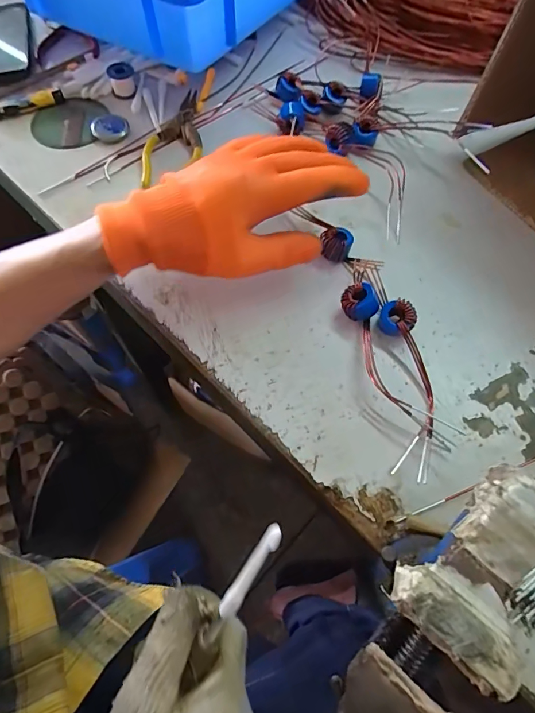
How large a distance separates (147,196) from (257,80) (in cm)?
30.5

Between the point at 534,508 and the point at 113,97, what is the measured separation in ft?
1.84

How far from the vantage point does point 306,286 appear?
37.8cm

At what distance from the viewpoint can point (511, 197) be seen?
0.42 m

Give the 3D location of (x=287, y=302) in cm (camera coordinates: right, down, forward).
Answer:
(1.8, -4.8, 36.9)

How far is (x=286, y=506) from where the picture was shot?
38.01 inches

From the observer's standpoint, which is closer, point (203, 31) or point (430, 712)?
point (430, 712)

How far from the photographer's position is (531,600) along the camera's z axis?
262mm

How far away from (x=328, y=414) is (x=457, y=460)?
0.10 meters

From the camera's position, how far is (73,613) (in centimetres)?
38.1

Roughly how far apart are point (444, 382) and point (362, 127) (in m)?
0.29

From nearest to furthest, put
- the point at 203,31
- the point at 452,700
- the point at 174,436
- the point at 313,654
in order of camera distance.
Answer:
the point at 313,654, the point at 203,31, the point at 452,700, the point at 174,436

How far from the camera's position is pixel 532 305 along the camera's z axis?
1.240ft

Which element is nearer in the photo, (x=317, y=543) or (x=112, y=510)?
(x=112, y=510)

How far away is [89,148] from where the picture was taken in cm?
44.3

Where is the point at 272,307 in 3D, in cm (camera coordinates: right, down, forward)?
(0.5, -4.3, 36.7)

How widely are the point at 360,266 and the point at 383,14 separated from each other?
1.211 ft

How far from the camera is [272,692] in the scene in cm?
34.3

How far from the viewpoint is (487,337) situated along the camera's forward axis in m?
0.36

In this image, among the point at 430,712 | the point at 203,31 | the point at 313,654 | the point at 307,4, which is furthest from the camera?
the point at 307,4

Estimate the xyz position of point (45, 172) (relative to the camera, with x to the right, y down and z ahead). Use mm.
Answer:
(-224, -185, 420)

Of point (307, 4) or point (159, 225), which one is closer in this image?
point (159, 225)

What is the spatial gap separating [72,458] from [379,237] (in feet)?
2.31
